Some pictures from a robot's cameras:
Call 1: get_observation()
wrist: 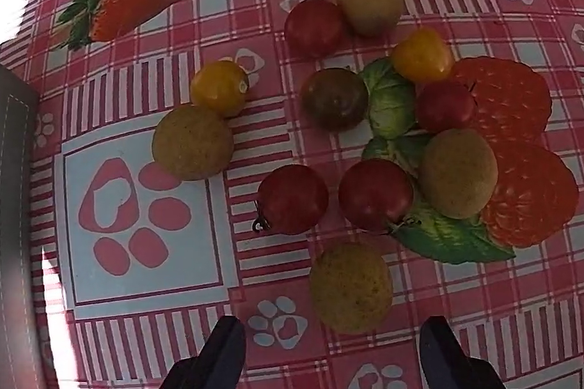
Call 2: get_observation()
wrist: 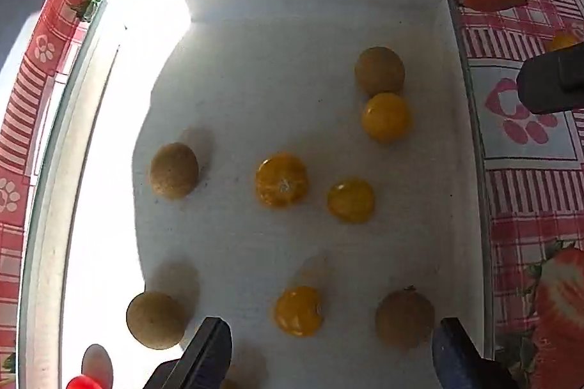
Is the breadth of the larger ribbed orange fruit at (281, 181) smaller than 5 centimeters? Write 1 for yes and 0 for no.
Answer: 1
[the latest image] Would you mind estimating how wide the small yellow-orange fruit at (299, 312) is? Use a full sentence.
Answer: The true width of the small yellow-orange fruit at (299, 312) is 2.1 centimeters.
